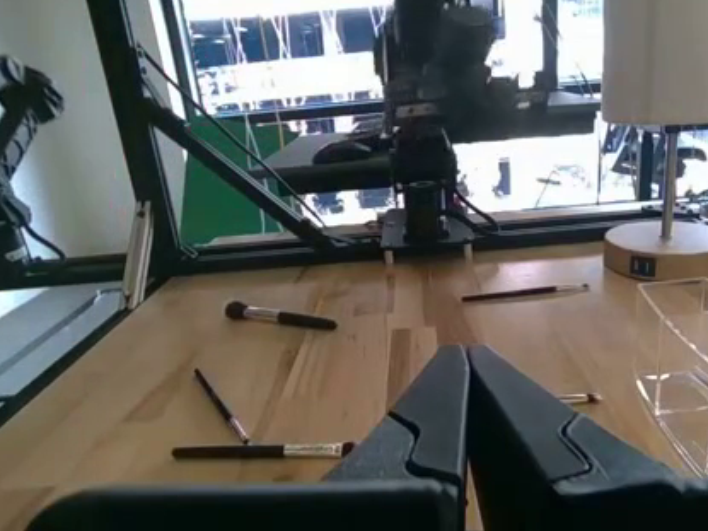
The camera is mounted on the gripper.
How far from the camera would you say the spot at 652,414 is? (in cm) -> 36.8 centimetres, roughly.
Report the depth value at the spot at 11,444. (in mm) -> Somewhere near 451 millimetres.
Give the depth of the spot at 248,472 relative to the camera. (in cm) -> Roughly 37.9 centimetres.
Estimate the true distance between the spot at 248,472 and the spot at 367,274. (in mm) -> Around 363 millimetres.
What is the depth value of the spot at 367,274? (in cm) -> That's 70.8 centimetres.
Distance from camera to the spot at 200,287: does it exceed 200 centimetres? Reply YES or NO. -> NO.
